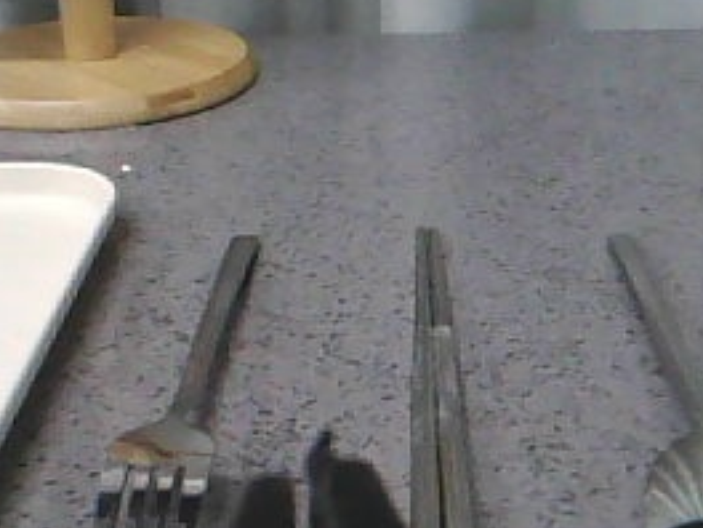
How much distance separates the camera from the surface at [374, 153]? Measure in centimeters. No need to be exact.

50

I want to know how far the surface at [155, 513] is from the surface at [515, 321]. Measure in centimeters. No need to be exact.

14

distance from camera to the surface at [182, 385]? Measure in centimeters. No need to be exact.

34

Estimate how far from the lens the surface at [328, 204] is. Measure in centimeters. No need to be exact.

46

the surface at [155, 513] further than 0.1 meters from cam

yes

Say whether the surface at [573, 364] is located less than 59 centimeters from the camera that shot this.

yes

